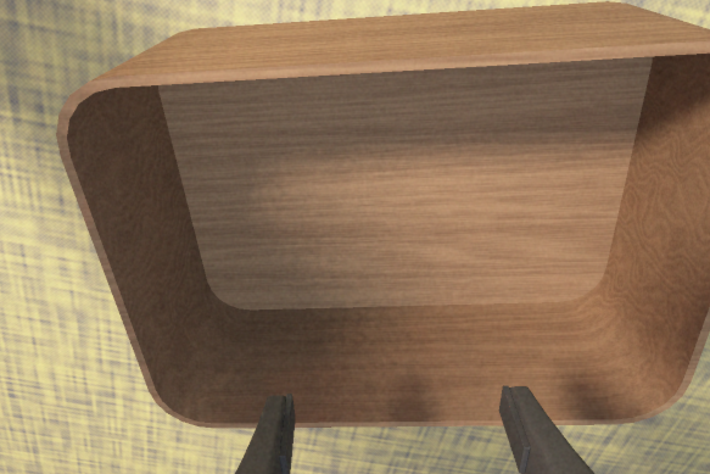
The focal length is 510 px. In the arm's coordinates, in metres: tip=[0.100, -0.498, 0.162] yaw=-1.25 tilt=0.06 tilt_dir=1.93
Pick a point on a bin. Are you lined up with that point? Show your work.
Bin: at (417, 212)
Going straight down, the gripper lands at: (387, 199)
Error right in the image: about 0.014 m
Error up in the image: about -0.008 m
Image right, in the arm's axes = (cos(yaw), sin(yaw)) = (cos(-1.25), sin(-1.25)) = (0.315, -0.949)
Image up, in the arm's axes = (-sin(yaw), cos(yaw)) = (0.949, 0.315)
Move = error right * image right + error up * image up = 0.014 * (0.315, -0.949) + (-0.008) * (0.949, 0.315) = (-0.003, -0.016) m
New position = tip + move = (0.100, -0.498) + (-0.003, -0.016) = (0.097, -0.514) m
Distance to move = sqrt((-0.003)^2 + (-0.016)^2) = 0.016 m
Lined up (within 0.02 m)? 0.016 < 0.02, so yes
